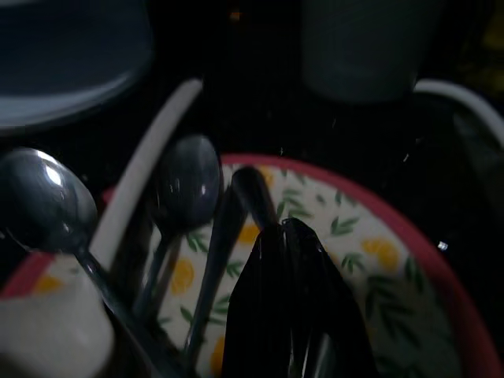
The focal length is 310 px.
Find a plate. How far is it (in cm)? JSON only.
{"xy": [424, 323], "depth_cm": 13.6}
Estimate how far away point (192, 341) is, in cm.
12.7
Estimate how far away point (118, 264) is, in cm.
14.3
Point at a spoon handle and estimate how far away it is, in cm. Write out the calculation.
Position in the image: (230, 218)
Opposite edges: (184, 346), (237, 197)
Span in the image = √((237 − 184)² + (346 − 197)²) = 158 px
Physical span ≈ 8.2 cm
Distance = focal length × physical span ÷ span in the image = 310 × 8.2 ÷ 158 = 16.1 cm
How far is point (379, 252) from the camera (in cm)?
16.0
